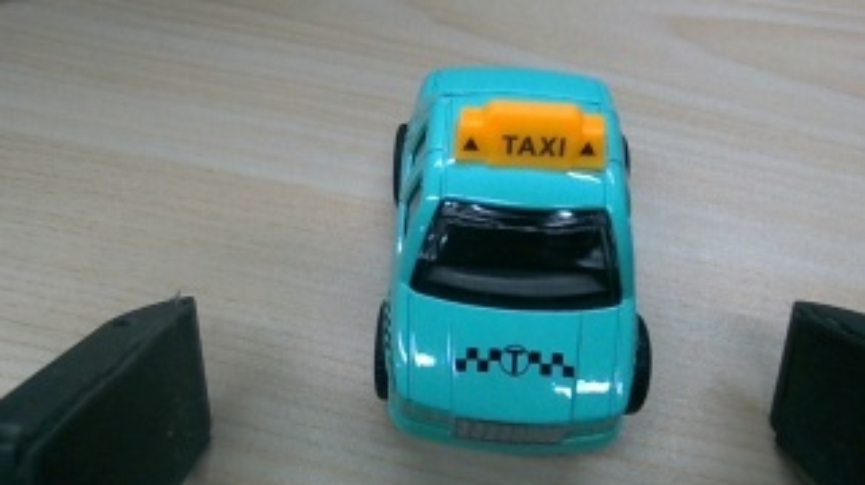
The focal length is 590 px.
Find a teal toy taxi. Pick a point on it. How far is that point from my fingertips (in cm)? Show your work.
Where the fingertips would meet: pixel (482, 314), depth ≈ 11.2 cm
Teal toy taxi: pixel (513, 343), depth ≈ 7.9 cm
Forward = object depth - fingertip depth = 7.9 - 11.2 = -3.3 cm
Right of the fingertips ≈ 0.2 cm
Down from the fingertips ≈ 0.2 cm
Straight-line distance = √(forward² + right² + down²) = √((-3.3)² + 0.2² + 0.2²) = 3.3 cm
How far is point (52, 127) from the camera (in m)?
0.129
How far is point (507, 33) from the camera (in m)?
0.142
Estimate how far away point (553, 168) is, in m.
0.080
